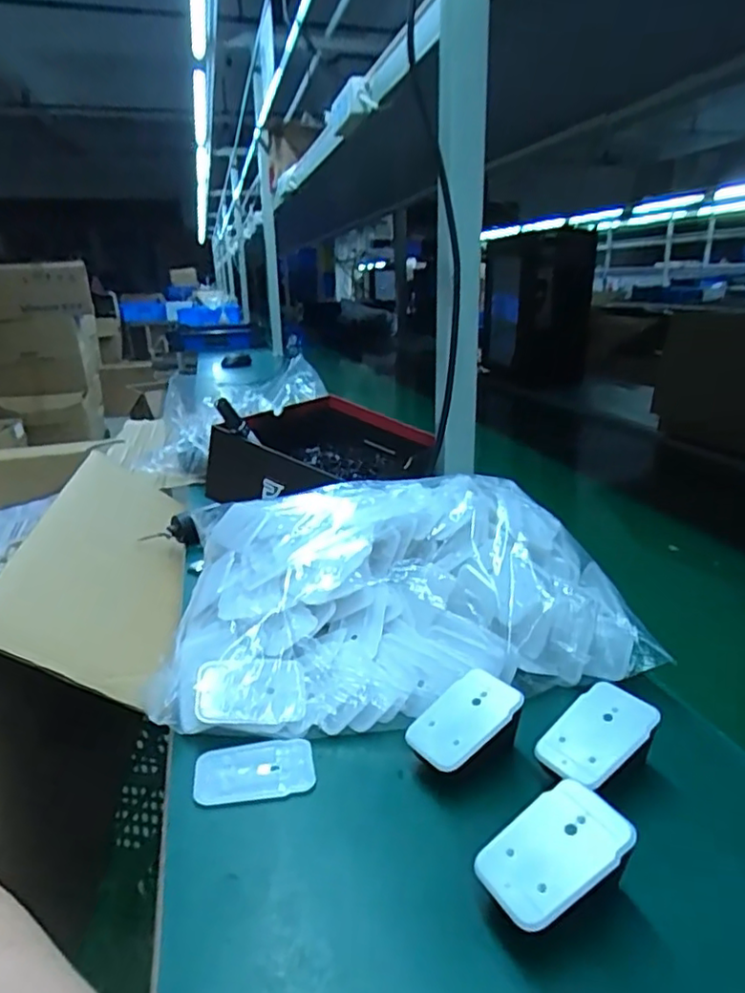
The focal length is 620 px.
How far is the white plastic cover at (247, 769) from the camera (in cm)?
38.2
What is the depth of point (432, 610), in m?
0.464
